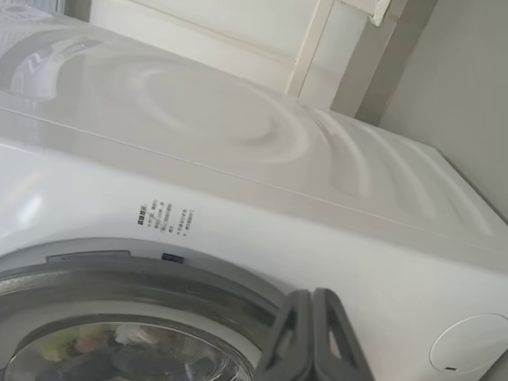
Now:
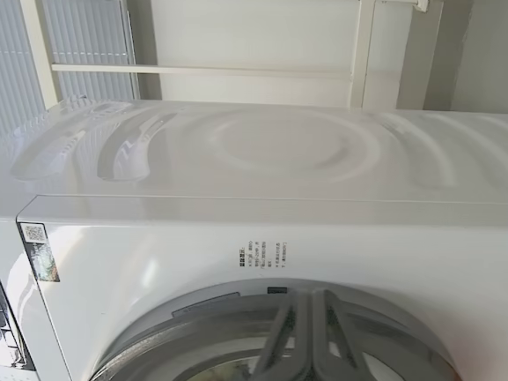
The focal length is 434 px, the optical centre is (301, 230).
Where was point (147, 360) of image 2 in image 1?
[5, 304]
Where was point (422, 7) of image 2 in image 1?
[376, 21]
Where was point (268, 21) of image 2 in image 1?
out of view
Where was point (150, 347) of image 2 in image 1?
[12, 290]
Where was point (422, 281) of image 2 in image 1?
[318, 281]
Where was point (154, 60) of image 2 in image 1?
out of view
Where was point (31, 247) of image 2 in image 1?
out of view
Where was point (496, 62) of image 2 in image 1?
[429, 93]
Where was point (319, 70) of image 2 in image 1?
[264, 48]
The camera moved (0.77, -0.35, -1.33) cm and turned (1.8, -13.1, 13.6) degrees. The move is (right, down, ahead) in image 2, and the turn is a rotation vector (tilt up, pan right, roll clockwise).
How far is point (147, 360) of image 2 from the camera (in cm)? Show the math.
Match in image 1: (5, 304)
Lens distortion: too large to triangulate
Depth by eye ≈ 41.3 cm
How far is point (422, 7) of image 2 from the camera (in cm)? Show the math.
Match in image 1: (376, 21)
Lens distortion: small
Without the rotation = (376, 21) rotated by (-1.8, 13.1, -13.6) degrees = (428, 3)
Shift in x = 428 − 422 = 6 px, too small to triangulate
Depth by eye ≈ 96.5 cm
